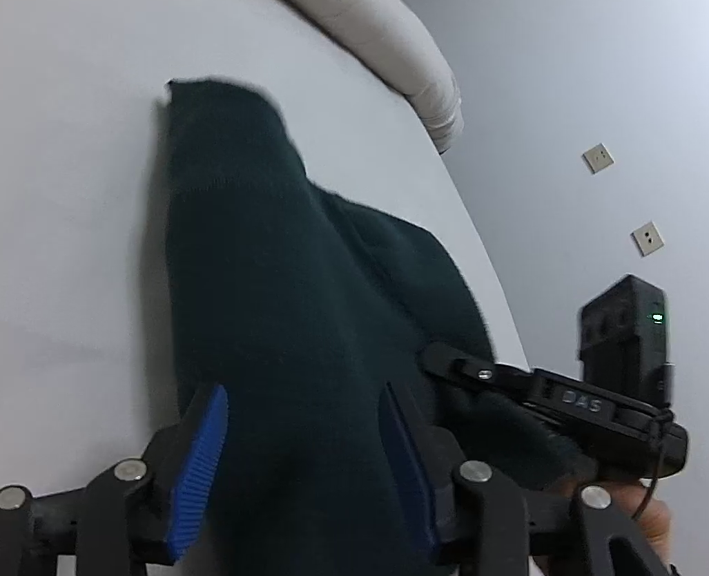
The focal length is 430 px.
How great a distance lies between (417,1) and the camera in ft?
6.062

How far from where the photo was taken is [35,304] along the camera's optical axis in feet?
0.451

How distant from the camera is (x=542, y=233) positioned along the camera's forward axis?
1312mm

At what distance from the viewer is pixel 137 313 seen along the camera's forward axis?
178mm

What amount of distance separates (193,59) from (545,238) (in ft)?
4.135

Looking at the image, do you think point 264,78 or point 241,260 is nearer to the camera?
point 241,260

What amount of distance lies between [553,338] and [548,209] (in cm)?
42.4

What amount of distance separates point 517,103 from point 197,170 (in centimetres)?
156.2

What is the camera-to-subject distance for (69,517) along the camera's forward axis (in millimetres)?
60

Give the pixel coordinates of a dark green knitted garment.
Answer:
(274,251)

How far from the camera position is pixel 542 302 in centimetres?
128.0

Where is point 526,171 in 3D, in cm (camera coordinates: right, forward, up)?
(61.6, 137.6, 40.2)

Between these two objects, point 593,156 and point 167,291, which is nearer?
point 167,291

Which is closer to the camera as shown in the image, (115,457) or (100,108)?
(115,457)

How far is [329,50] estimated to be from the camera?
597mm

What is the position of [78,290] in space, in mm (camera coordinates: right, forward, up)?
(-120, 157, -2)

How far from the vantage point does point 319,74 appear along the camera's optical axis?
50.9cm

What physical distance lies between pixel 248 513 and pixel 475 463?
3.83 inches
